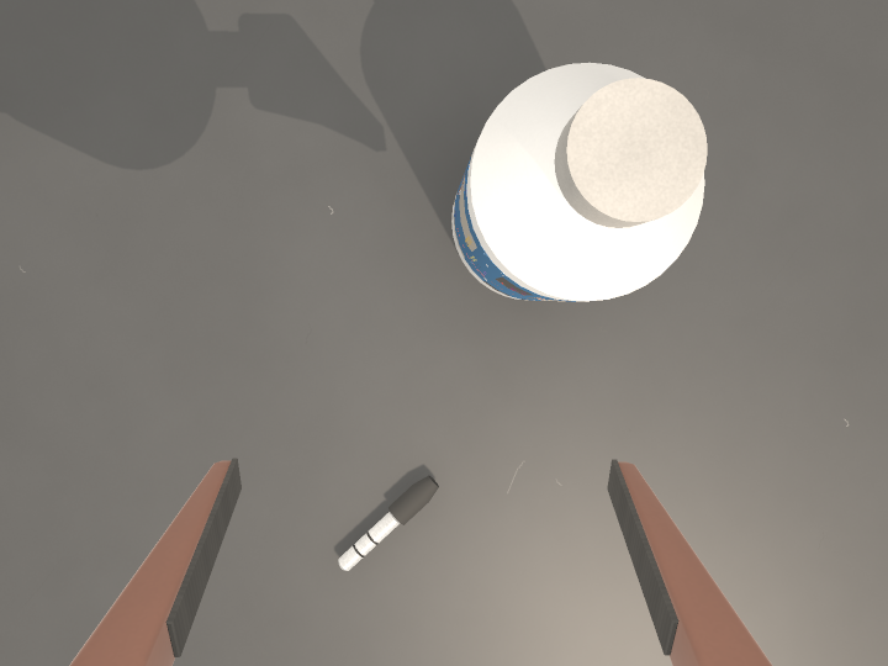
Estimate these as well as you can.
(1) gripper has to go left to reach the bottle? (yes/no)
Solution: no
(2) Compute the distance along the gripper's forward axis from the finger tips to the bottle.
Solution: 32 millimeters
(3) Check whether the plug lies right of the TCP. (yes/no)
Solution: no
